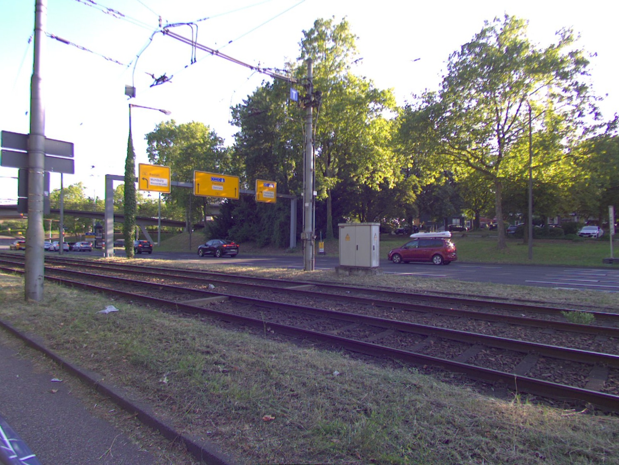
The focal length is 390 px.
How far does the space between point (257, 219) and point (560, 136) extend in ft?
117

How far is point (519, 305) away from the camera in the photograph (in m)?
8.30

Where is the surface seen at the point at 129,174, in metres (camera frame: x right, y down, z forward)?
(-11.65, -3.62, 24.66)

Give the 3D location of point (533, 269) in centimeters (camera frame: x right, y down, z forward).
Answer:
(1152, 186, 2007)

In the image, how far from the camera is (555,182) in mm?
31249

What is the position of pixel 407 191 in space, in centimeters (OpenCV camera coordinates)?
(1143, -462, 4517)

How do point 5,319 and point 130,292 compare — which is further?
point 130,292

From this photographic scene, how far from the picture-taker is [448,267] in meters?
21.8

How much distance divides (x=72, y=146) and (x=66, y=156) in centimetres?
30

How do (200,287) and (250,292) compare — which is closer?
(250,292)

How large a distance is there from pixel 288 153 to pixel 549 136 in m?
23.0

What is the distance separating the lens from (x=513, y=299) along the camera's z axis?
9.12 metres

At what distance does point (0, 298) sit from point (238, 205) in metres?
44.9

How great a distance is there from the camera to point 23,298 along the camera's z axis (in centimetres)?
812

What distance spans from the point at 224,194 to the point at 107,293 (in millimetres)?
23782

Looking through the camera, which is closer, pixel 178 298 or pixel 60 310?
pixel 60 310

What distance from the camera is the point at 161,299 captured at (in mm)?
9773

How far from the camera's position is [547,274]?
664 inches

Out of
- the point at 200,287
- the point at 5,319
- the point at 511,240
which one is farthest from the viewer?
the point at 511,240

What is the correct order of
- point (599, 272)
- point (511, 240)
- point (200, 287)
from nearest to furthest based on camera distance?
1. point (200, 287)
2. point (599, 272)
3. point (511, 240)

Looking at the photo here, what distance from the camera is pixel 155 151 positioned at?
65.6 metres

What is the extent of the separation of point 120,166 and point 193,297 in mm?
16768

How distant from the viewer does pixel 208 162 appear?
47.5 meters
